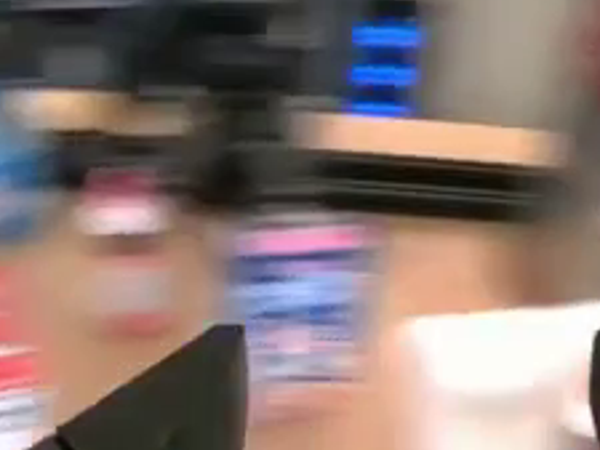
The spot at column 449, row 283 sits 66.8 cm from the camera.
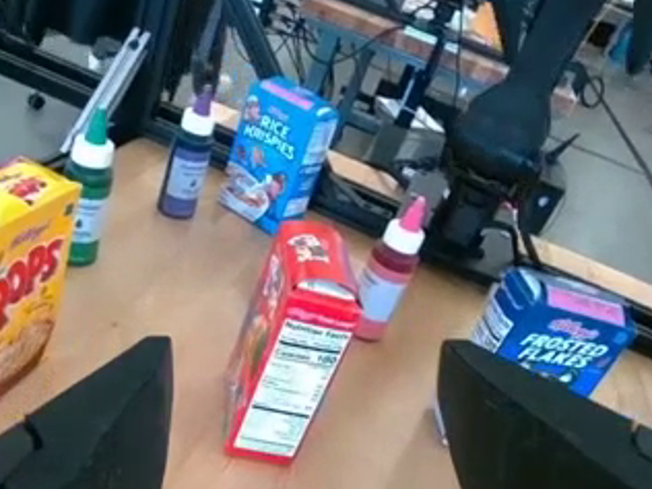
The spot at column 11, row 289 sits 32.1 cm from the camera.
